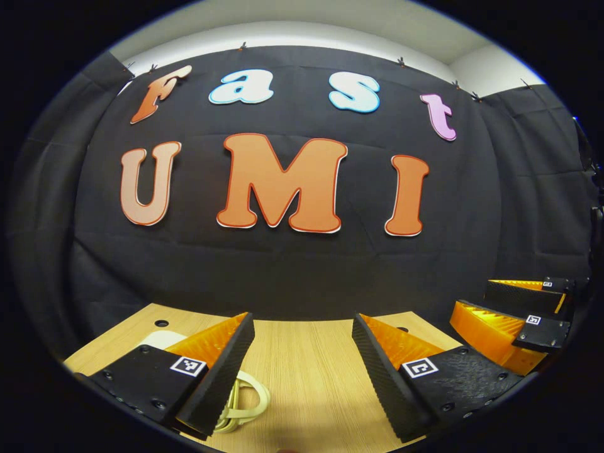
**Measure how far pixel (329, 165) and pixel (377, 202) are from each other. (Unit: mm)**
roughly 222 millimeters

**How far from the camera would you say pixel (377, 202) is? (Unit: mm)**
roughly 660 millimeters

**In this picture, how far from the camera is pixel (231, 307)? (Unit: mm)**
roughly 673 millimeters

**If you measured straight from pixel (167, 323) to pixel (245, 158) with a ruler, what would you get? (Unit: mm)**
roughly 759 millimeters

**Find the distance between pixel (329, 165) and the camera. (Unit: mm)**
roughly 606 millimeters

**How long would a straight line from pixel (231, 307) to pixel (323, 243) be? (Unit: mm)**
roughly 442 millimeters

